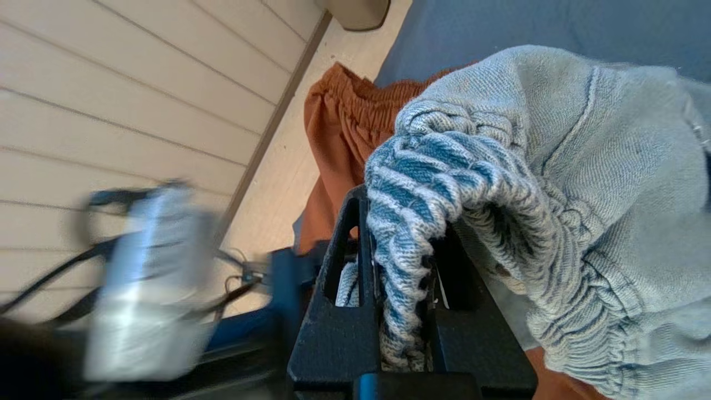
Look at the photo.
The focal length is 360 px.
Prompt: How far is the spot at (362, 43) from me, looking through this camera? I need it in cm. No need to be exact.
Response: Approximately 142 cm

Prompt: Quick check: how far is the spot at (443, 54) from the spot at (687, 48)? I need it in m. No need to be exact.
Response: Approximately 0.24 m

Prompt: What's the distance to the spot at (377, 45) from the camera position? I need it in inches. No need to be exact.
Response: Approximately 54 in

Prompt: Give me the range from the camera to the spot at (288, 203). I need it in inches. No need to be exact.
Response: Approximately 60 in

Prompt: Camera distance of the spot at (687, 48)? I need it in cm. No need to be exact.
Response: Approximately 33 cm

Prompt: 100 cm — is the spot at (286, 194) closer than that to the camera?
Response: No

